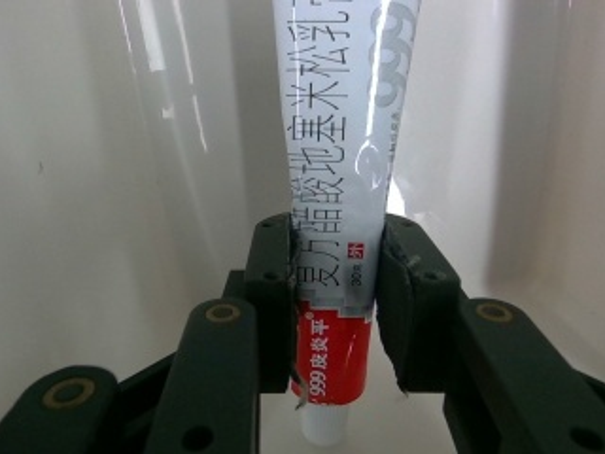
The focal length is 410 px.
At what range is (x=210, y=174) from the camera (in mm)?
153

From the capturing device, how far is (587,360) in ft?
0.64

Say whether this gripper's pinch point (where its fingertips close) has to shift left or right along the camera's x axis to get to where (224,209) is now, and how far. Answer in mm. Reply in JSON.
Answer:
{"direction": "left", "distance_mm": 39}

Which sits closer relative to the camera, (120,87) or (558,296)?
(120,87)

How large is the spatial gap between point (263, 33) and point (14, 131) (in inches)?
3.69

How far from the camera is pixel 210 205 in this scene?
0.514 feet

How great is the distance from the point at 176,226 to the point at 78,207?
0.121ft

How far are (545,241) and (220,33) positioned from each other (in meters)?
0.15

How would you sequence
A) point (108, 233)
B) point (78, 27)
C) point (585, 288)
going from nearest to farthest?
point (78, 27), point (108, 233), point (585, 288)

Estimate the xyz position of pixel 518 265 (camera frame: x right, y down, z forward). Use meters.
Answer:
(0.092, 0.016, 0.174)

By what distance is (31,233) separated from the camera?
0.16m

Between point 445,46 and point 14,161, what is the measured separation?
0.16 meters

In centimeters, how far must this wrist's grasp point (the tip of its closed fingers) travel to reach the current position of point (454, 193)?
7.4

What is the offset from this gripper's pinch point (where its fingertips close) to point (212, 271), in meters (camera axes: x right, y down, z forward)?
(-0.045, 0.012, 0.054)

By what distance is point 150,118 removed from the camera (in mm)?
144

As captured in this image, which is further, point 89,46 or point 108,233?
point 108,233

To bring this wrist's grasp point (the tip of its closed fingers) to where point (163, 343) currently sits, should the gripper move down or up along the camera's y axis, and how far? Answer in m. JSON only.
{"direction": "down", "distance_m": 0.044}

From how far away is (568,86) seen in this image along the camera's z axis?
14.9 centimetres

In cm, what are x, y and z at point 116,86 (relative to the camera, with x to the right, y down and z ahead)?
(-6.4, -4.8, 14.0)

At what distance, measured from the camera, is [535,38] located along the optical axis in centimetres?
14.3

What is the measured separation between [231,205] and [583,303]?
0.527ft

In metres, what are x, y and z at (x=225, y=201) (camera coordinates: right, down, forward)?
(-0.029, -0.010, 0.156)

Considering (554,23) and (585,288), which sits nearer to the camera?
(554,23)

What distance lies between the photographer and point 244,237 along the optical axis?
0.532 feet

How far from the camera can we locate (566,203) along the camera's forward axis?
16.5cm

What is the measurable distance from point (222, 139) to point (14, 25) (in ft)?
0.24

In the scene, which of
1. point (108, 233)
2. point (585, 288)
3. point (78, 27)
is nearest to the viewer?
point (78, 27)
